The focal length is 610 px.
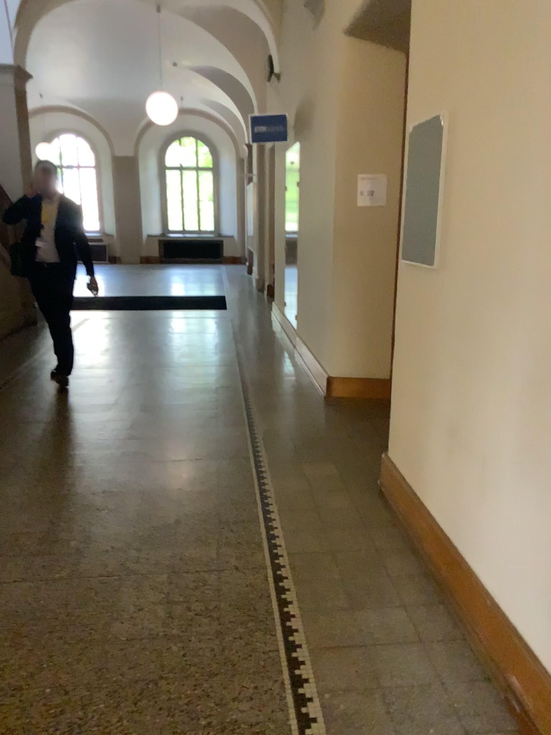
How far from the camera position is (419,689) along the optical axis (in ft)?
6.23

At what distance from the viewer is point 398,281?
303 centimetres

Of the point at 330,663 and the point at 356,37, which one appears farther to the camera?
the point at 356,37

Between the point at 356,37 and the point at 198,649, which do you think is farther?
the point at 356,37

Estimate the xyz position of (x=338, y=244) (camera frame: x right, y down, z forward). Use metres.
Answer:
(0.48, -0.87, 4.57)

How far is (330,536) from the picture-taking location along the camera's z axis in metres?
2.80

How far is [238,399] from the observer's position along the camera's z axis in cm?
487

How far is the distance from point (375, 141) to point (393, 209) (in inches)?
20.0

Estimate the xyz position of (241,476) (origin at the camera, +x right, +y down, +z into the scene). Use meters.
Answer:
(-0.19, 0.66, 3.44)

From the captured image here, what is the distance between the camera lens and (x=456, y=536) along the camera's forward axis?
7.62ft

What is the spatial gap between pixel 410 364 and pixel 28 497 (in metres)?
2.07

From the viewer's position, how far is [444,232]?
2.38 m

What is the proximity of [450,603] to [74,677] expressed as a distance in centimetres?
134

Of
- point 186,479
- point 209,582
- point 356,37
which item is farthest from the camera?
point 356,37

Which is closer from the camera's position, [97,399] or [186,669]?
[186,669]

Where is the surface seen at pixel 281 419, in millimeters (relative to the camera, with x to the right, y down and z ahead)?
(50, 433, 4402)

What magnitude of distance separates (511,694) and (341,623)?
0.61 metres

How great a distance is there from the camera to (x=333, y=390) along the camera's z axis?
488cm

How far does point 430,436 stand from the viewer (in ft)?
8.44

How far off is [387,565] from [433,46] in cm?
215

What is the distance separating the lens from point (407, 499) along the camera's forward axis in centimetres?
282

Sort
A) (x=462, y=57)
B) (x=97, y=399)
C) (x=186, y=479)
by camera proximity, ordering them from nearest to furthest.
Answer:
(x=462, y=57) < (x=186, y=479) < (x=97, y=399)

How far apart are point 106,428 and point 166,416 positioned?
453mm
